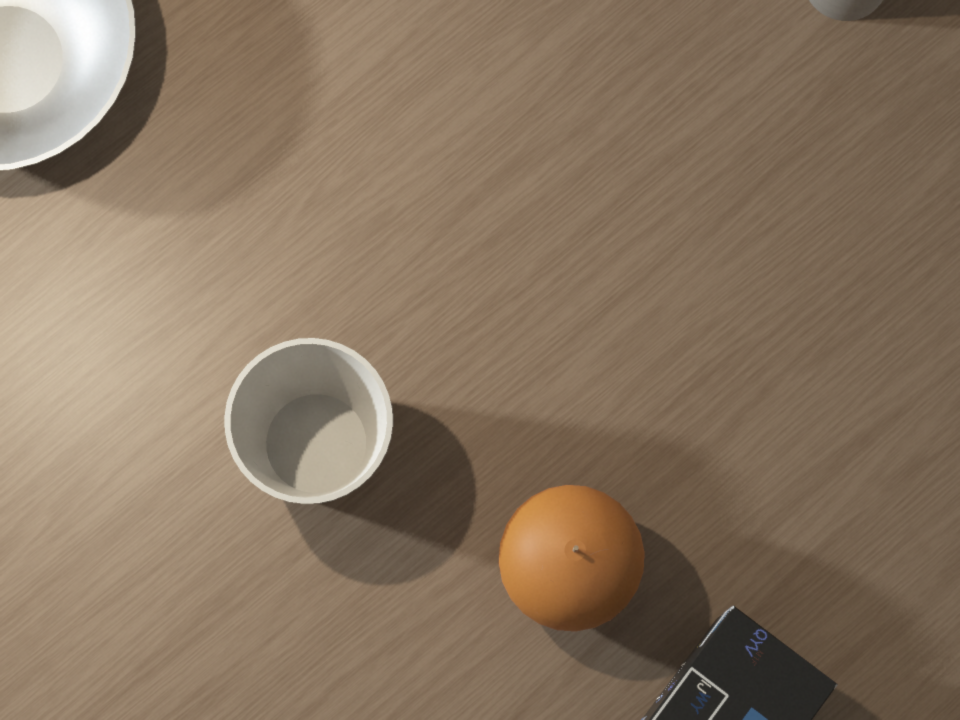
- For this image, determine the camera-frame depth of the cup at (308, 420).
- 4 ft.
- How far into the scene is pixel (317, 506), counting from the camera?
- 4 ft.
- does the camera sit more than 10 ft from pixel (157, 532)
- No.
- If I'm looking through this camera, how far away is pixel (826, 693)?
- 4 ft.
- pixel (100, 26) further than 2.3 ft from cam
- Yes.
